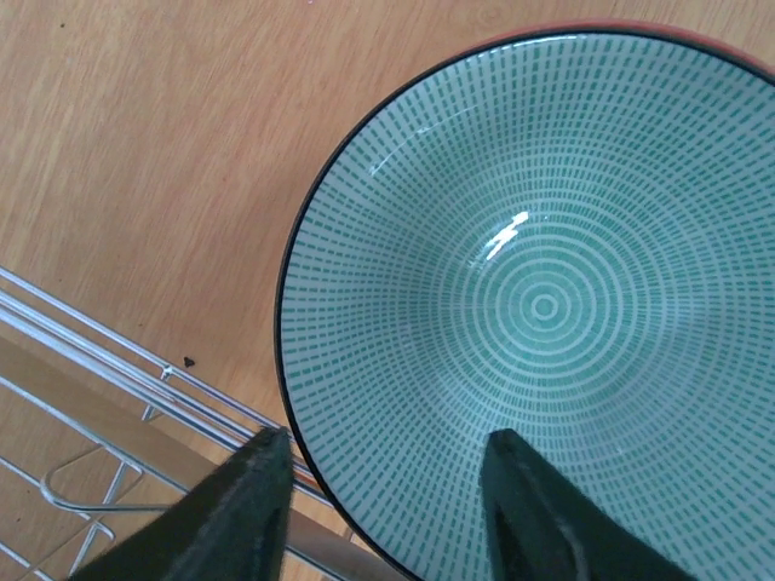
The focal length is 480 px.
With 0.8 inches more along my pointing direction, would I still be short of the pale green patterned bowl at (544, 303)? yes
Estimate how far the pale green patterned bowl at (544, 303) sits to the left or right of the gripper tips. right by 1.7 inches
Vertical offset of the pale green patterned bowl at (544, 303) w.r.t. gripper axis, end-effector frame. up by 0.4 inches
